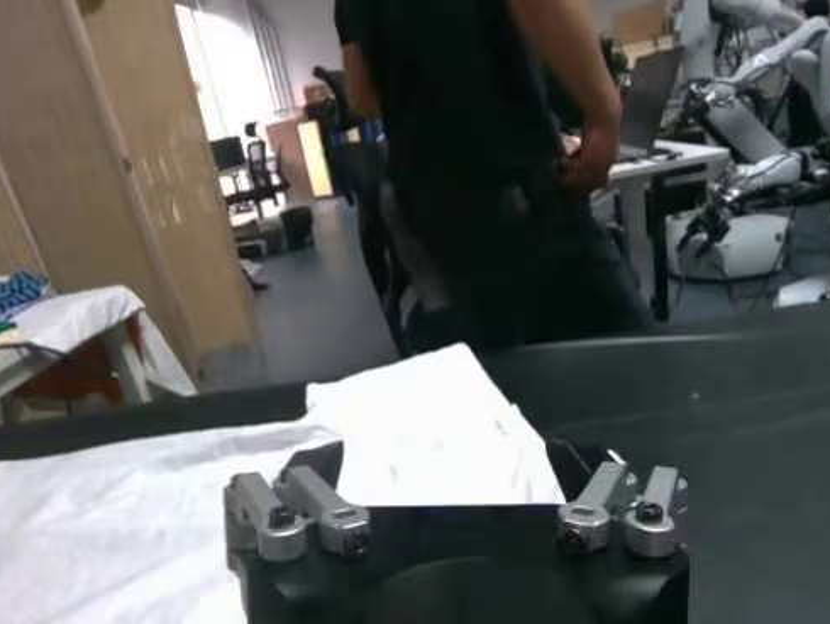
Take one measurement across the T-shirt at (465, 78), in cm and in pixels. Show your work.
Physical size ≈ 26.9 cm
Edge pixels: (380, 99), (535, 62)
Size in pixels = sqrt((535 - 380)^2 + (99 - 62)^2) = 159 px
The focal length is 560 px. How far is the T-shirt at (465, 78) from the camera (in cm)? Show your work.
Depth = focal length * physical size / size in pixels = 560 * 26.9 / 159 = 94.7 cm
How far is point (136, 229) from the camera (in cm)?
208.5
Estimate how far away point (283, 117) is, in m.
6.075
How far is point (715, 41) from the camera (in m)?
2.282
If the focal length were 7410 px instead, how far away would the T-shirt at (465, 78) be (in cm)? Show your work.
Depth = focal length * physical size / size in pixels = 7410 * 26.9 / 159 = 1253.6 cm
